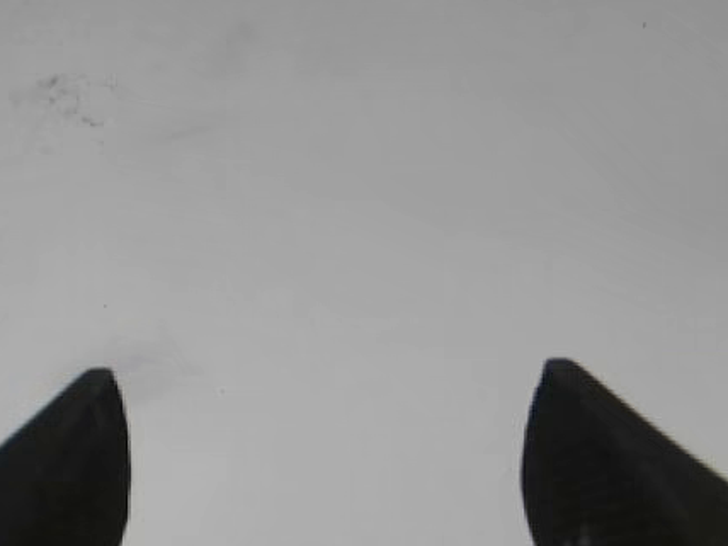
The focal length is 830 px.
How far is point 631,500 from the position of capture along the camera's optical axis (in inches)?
3.53

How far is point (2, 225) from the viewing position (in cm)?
41.2

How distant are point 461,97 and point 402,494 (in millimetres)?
229

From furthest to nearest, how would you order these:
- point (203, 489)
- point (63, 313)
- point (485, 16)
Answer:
point (485, 16) > point (63, 313) > point (203, 489)

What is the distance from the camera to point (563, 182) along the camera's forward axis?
431mm

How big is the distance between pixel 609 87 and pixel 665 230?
100 mm

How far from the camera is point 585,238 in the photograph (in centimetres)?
41.1

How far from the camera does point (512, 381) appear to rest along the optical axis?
0.367 meters

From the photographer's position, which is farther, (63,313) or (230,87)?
(230,87)

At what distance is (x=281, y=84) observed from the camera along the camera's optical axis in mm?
471

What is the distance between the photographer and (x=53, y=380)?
36.5 cm

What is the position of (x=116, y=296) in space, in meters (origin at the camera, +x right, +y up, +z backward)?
(-0.116, -0.011, -0.390)

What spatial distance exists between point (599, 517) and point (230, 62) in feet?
1.396

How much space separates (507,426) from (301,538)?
9.7 cm

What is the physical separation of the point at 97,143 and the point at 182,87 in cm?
5.9

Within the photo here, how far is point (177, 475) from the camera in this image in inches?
13.44

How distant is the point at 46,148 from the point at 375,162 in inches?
6.91

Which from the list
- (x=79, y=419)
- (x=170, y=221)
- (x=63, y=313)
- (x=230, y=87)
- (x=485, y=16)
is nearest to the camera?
(x=79, y=419)

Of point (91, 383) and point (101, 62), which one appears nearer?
point (91, 383)

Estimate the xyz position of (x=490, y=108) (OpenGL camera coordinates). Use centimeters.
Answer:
(7.0, 9.1, -46.2)

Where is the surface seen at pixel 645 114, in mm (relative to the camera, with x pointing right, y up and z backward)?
(153, 86, -459)

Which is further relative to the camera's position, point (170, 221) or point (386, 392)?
point (170, 221)

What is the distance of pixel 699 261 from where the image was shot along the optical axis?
1.328 ft
